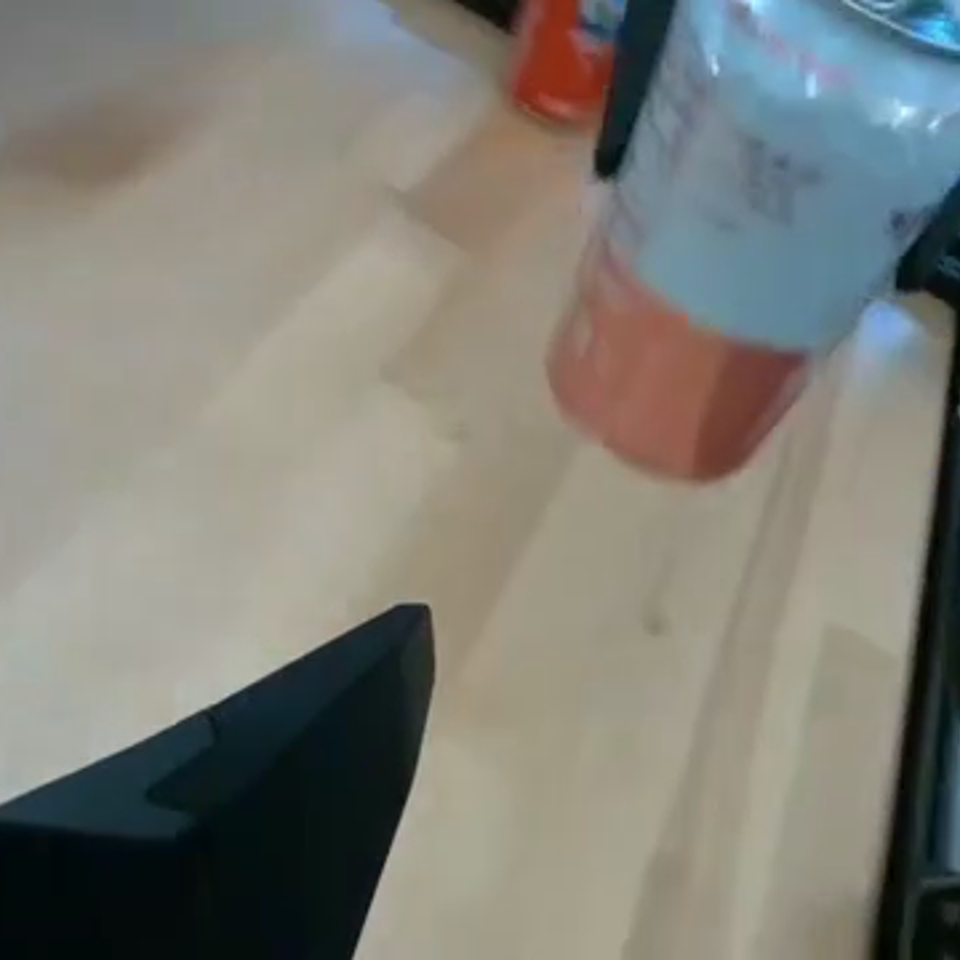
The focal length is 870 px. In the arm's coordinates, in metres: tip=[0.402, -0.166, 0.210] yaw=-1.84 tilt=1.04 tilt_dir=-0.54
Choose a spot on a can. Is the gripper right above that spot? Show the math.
Can: pixel (820, 108)
Spot straight below the gripper: (359, 920)
Error right in the image: about 0.015 m
Error up in the image: about 0.091 m
Image right, in the arm's axes = (cos(yaw), sin(yaw)) = (cos(-1.84), sin(-1.84)) = (-0.266, -0.964)
Image up, in the arm's axes = (-sin(yaw), cos(yaw)) = (0.964, -0.266)
Move = error right * image right + error up * image up = 0.015 * (-0.266, -0.964) + 0.091 * (0.964, -0.266) = (0.084, -0.039) m
Target = tip + move = (0.402, -0.166) + (0.084, -0.039) = (0.486, -0.205) m
Distance to move = sqrt(0.084^2 + (-0.039)^2) = 0.093 m
Lined up (within 0.02 m)? 0.093 >= 0.02, so no
